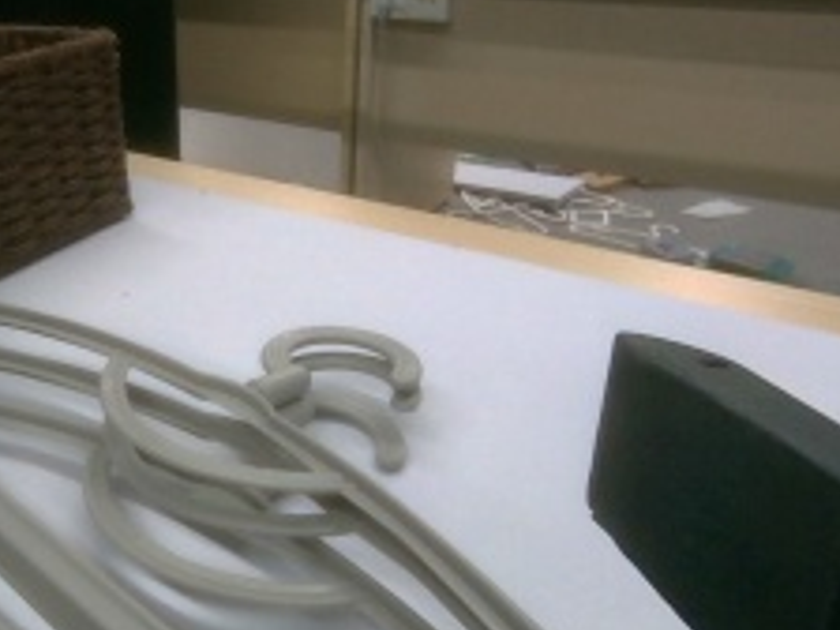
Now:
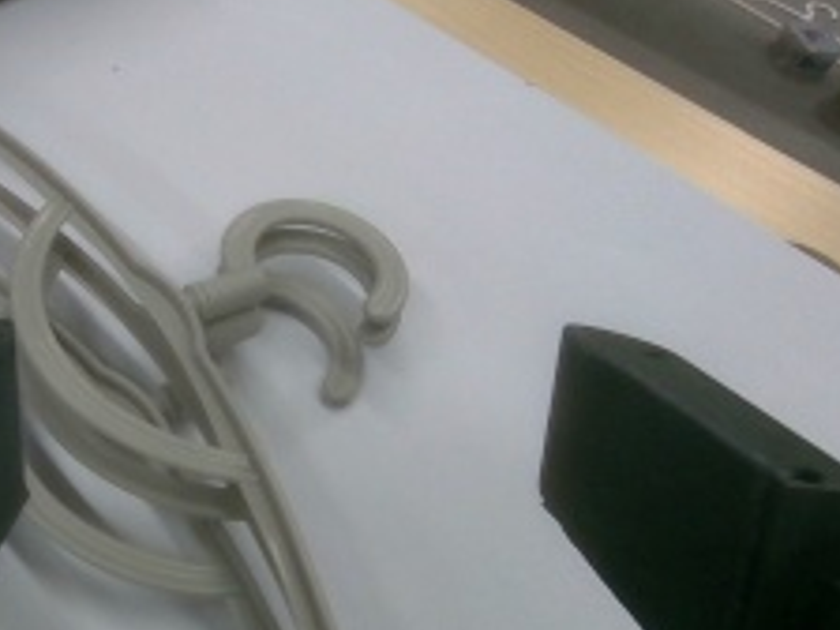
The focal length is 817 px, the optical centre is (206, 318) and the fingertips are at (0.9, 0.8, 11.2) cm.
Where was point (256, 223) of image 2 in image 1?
[284, 343]
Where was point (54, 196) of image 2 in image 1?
[113, 352]
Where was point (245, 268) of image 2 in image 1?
[287, 367]
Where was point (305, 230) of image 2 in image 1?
[324, 349]
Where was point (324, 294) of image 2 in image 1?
[353, 399]
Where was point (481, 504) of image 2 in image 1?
[538, 534]
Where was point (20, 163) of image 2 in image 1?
[76, 337]
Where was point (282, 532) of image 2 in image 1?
[401, 520]
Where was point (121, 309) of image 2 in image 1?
[199, 423]
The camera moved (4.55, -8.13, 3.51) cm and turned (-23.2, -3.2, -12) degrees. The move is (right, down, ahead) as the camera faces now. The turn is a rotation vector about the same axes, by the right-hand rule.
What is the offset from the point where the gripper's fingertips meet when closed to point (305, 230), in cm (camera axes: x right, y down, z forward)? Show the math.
In image 1: (324, 349)
Lens distortion: small
Corrected for the turn = (324, 349) rotated by (23.2, 3.2, 12) degrees = (407, 37)
Disparity in y = 37 - 230 = -193 px
Pixels from centre = 37 - 318 = -281 px
Depth = (focal length × move down - pixels from centre × move ahead) / disparity = (817 × (-8.13) - (-281) × 3.51) / (-193) = (-6642.21 - (-986.31)) / (-193) = -5655.9 / (-193) = 29.3 cm
Right of the camera = (x - centre x) × depth / focal length = (305 - 206) × 29.3 / 817 = 3.6 cm
Down from the camera = (y - centre y) × depth / focal length = (230 - 318) × 29.3 / 817 = -3.2 cm
Offset = (right, down, depth) - fingertips = (3.6, -3.2, 29.3) - (0.9, 0.8, 11.2) = (2.7, -4.0, 18.1) cm
Between the fingers? no
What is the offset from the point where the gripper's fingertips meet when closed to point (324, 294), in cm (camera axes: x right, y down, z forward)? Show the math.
In image 1: (353, 399)
Lens distortion: small
Corrected for the turn = (353, 399) rotated by (23.2, 3.2, 12) degrees = (422, 98)
Disparity in y = 98 - 294 = -196 px
Pixels from centre = 98 - 318 = -220 px
Depth = (focal length × move down - pixels from centre × move ahead) / disparity = (817 × (-8.13) - (-220) × 3.51) / (-196) = (-6642.21 - (-772.2)) / (-196) = -5870.01 / (-196) = 29.9 cm
Right of the camera = (x - centre x) × depth / focal length = (324 - 206) × 29.9 / 817 = 4.3 cm
Down from the camera = (y - centre y) × depth / focal length = (294 - 318) × 29.9 / 817 = -0.9 cm
Offset = (right, down, depth) - fingertips = (4.3, -0.9, 29.9) - (0.9, 0.8, 11.2) = (3.4, -1.7, 18.7) cm
Between the fingers? no
